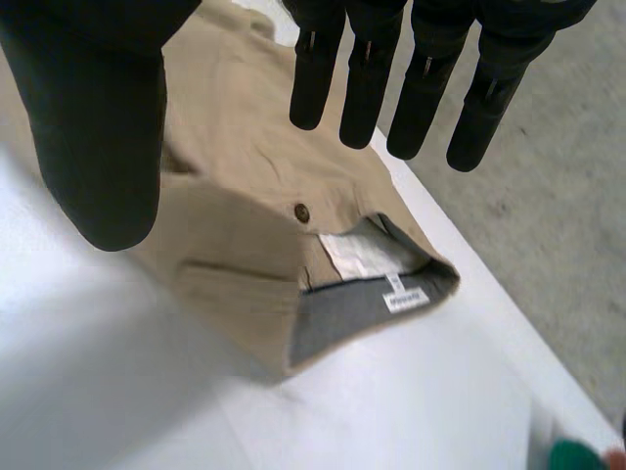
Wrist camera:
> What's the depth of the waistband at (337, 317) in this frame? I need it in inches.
11.5 inches
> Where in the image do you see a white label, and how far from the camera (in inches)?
(409, 297), 14.7 inches
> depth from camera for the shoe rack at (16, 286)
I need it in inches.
shoe rack not found
